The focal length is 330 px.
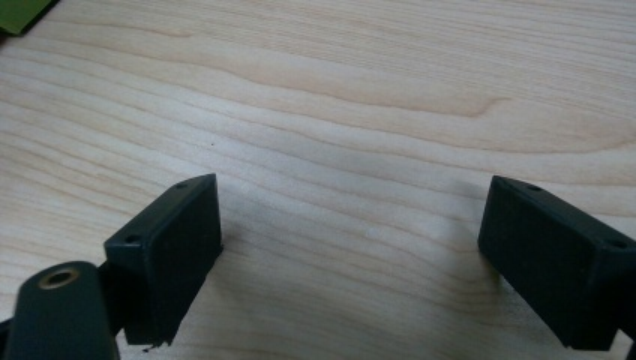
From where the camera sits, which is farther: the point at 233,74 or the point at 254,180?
the point at 233,74

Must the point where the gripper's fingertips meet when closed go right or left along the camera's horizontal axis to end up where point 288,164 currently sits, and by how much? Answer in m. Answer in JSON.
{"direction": "left", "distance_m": 0.019}

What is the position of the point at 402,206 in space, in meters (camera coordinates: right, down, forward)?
(0.028, 0.009, 0.106)

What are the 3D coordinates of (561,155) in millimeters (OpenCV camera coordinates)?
(87, -9, 115)

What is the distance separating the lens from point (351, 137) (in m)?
0.12

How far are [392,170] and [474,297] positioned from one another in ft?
0.15

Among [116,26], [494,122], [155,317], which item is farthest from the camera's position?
[116,26]

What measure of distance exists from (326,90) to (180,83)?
59 mm

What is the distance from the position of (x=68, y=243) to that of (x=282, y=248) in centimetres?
6.7

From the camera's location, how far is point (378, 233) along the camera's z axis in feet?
0.34

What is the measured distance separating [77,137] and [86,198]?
0.090 feet

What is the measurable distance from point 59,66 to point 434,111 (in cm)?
15.6

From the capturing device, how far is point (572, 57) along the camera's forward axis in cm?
13.7

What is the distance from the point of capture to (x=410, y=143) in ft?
0.39

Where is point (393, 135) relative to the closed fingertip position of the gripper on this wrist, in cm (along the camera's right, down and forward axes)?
(1.9, -2.3, 0.7)

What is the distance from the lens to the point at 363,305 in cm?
9.2

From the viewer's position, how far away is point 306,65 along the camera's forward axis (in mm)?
136

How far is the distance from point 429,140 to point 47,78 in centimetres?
15.6

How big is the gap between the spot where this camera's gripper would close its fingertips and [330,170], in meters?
0.01

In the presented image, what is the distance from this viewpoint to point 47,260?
0.10 metres

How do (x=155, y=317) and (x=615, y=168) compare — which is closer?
(x=155, y=317)

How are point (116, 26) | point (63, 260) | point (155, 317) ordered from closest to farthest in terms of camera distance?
point (155, 317)
point (63, 260)
point (116, 26)

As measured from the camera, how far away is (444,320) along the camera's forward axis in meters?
0.09

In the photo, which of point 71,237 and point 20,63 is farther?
point 20,63

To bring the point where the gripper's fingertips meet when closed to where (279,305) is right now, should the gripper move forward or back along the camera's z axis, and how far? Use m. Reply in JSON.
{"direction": "back", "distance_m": 0.020}

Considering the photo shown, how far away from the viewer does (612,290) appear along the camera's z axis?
2.29 inches

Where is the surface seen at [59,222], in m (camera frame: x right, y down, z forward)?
(-0.083, 0.014, 0.104)
